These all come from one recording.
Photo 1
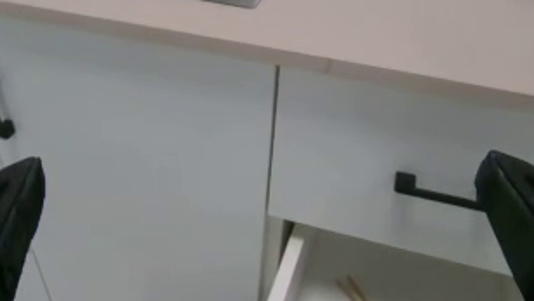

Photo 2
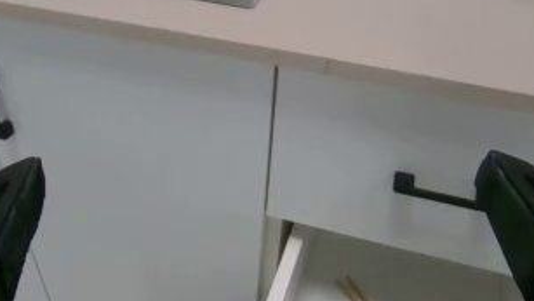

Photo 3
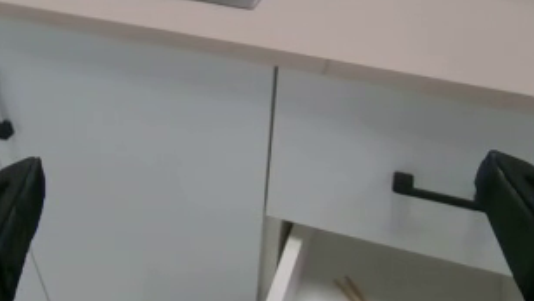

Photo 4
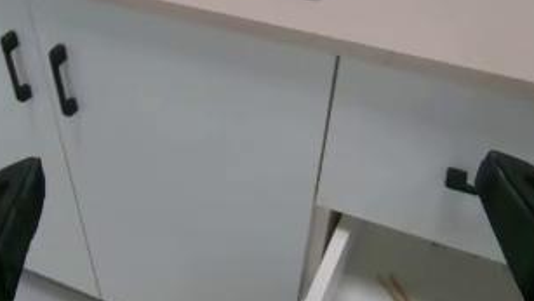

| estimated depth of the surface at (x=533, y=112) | 21.5 inches |
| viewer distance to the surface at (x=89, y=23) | 26.3 inches |
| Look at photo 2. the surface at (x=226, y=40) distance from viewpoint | 21.4 inches |
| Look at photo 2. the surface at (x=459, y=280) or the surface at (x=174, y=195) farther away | The surface at (x=459, y=280) |
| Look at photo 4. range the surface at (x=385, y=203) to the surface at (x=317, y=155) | 3.8 inches |
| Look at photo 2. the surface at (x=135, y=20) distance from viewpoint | 22.3 inches |
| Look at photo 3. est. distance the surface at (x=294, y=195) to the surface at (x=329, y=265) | 9.2 inches |
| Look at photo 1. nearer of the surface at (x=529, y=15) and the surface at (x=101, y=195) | The surface at (x=529, y=15) |
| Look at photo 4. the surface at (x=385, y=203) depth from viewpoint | 26.3 inches |
